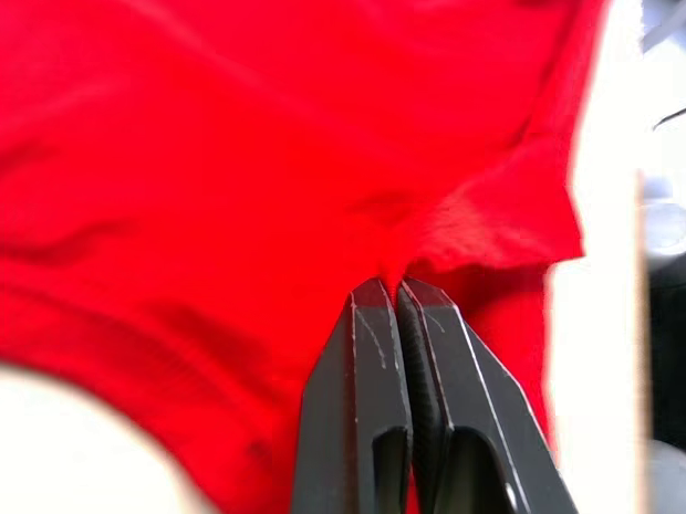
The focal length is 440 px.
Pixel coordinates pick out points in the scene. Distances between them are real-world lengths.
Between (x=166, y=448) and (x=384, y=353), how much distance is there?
0.226 feet

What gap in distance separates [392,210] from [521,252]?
4.1cm

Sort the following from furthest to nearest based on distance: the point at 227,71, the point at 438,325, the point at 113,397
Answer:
the point at 227,71 → the point at 113,397 → the point at 438,325

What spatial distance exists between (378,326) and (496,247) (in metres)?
0.06

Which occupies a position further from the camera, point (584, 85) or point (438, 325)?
point (584, 85)

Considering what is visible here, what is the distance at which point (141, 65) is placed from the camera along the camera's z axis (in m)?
0.15

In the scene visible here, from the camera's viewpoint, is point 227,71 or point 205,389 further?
point 227,71

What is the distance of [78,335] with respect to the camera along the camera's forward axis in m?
0.11

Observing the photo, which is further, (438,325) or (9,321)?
(9,321)

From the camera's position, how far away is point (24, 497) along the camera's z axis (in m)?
0.10

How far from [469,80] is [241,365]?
0.482 ft

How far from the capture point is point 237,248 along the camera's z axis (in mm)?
127

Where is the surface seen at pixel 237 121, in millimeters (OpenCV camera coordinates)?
(-36, -46, 147)

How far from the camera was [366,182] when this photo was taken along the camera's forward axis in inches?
5.69

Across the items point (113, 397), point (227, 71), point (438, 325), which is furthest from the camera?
point (227, 71)

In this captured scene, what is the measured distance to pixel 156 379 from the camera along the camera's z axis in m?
0.11

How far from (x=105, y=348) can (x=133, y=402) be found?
0.050 feet

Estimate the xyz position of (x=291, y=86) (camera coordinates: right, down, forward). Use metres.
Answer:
(-0.019, -0.062, 0.159)

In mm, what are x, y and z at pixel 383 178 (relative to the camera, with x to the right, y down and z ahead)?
(13, -26, 146)

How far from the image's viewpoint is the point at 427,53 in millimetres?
183

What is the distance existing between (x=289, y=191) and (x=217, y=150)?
0.089 ft

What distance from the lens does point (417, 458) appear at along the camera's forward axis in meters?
0.07

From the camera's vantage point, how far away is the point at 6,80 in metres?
0.13
